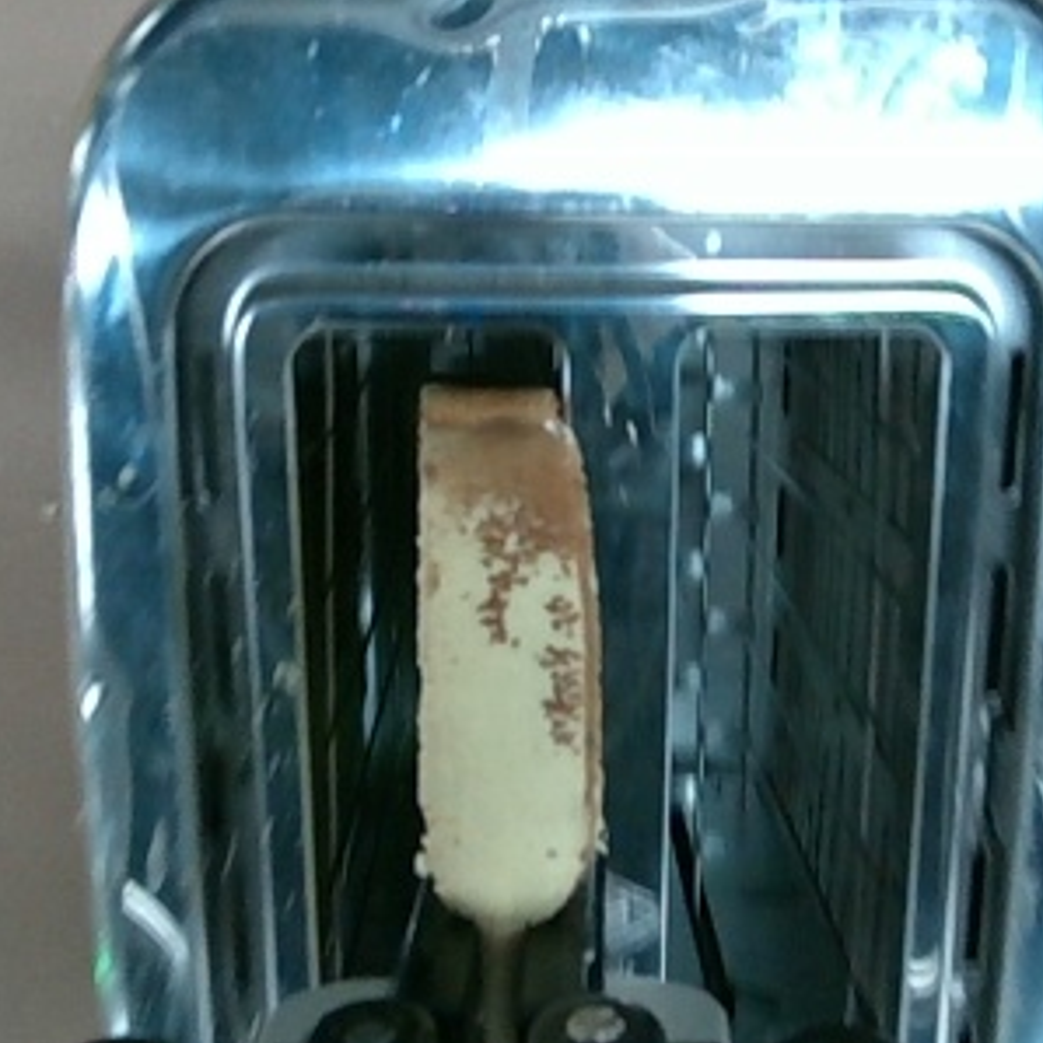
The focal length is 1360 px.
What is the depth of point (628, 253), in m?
0.18
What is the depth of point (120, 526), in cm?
18.3
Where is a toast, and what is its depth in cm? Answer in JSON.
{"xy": [512, 635], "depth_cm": 14.6}
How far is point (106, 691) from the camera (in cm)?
18.9
